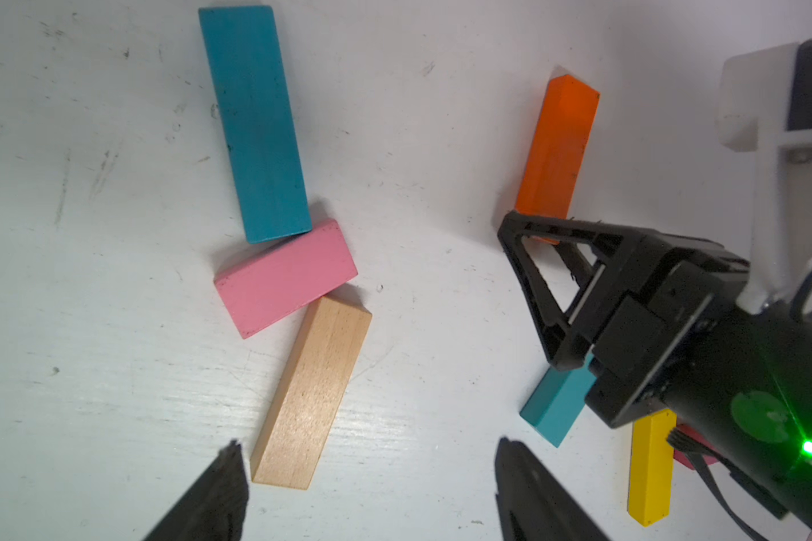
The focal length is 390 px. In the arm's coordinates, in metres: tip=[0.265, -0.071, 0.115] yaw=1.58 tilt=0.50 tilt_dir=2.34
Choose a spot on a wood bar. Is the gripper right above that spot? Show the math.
Wood bar: pixel (311, 393)
Spot straight below the gripper: (306, 333)
Offset right in the image ≈ 0.002 m
Offset up in the image ≈ -0.029 m
Image right, in the arm's axes = (cos(yaw), sin(yaw)) = (cos(1.58), sin(1.58)) = (-0.009, 1.000)
Image up, in the arm's axes = (-sin(yaw), cos(yaw)) = (-1.000, -0.009)
Move = offset right × image right + offset up × image up = 0.002 × (-0.009, 1.000) + (-0.029) × (-1.000, -0.009) = (0.029, 0.002) m
New position = tip + move = (0.265, -0.071) + (0.029, 0.002) = (0.294, -0.069) m
Distance to move = √(0.029² + 0.002²) = 0.029 m
Lined up (within 0.02 m)? 0.029 ≥ 0.02, so no
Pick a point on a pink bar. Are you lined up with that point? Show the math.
Pink bar: pixel (287, 276)
Spot straight below the gripper: (306, 333)
Offset right in the image ≈ -0.008 m
Offset up in the image ≈ 0.026 m
Image right, in the arm's axes = (cos(yaw), sin(yaw)) = (cos(1.58), sin(1.58)) = (-0.009, 1.000)
Image up, in the arm's axes = (-sin(yaw), cos(yaw)) = (-1.000, -0.009)
Move = offset right × image right + offset up × image up = -0.008 × (-0.009, 1.000) + 0.026 × (-1.000, -0.009) = (-0.026, -0.008) m
New position = tip + move = (0.265, -0.071) + (-0.026, -0.008) = (0.239, -0.079) m
Distance to move = √((-0.026)² + (-0.008)²) = 0.027 m
Lined up (within 0.02 m)? 0.027 ≥ 0.02, so no
